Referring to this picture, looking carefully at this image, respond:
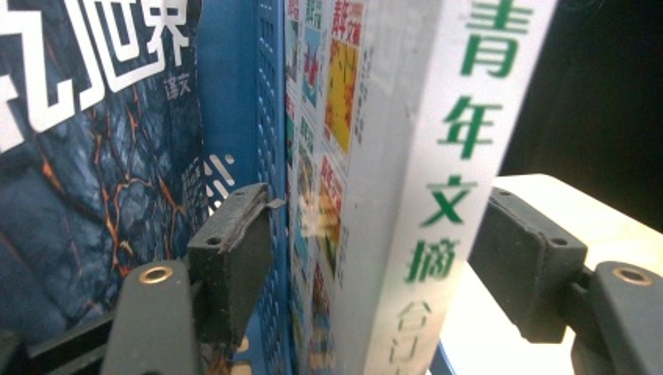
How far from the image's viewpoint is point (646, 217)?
119.0cm

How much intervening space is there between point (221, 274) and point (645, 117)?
161.5cm

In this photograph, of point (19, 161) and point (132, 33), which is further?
point (132, 33)

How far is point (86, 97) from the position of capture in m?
0.102

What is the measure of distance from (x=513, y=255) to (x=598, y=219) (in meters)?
0.588

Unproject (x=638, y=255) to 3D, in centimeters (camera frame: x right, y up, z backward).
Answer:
(41.4, -9.2, -45.5)

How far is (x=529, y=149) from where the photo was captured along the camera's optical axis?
5.285ft

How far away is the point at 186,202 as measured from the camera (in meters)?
0.198

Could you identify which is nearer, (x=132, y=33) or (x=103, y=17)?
(x=103, y=17)

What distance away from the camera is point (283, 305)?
0.165 m

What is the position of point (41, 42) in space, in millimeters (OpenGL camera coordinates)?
(-73, 36, -84)

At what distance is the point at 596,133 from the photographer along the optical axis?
134.7 centimetres

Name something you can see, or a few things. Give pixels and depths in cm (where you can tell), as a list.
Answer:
- white magazine (437, 194)
- dark magazine (94, 157): 10.4 cm
- blue divider (235, 100): 23.6 cm

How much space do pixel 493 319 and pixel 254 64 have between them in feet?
1.025

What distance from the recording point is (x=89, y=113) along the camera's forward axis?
0.339 feet

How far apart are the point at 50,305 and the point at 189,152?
132 millimetres

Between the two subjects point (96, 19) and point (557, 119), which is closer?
point (96, 19)

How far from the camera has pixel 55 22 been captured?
0.296 ft
